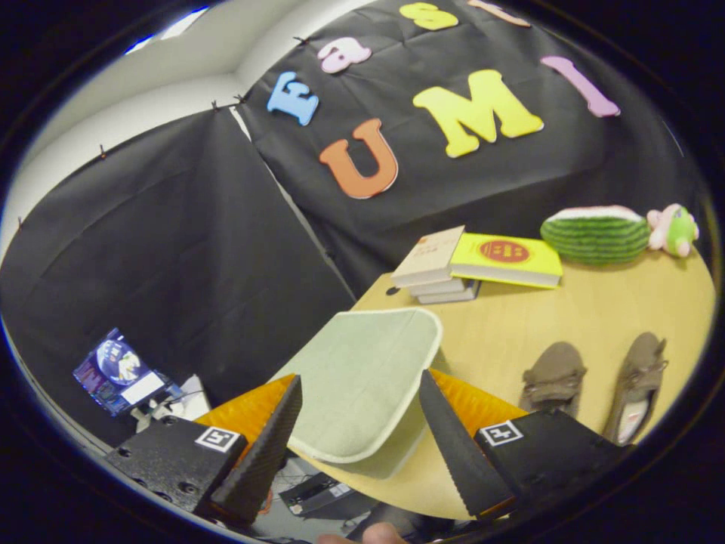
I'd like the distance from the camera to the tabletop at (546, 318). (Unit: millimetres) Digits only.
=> 368
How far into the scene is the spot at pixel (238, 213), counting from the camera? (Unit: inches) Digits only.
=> 39.6
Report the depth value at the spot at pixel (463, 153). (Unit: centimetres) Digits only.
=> 63.5
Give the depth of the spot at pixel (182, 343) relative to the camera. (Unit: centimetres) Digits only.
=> 84.1
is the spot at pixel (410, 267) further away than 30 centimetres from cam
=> Yes
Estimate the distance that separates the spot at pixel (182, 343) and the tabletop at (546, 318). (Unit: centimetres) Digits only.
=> 126.9
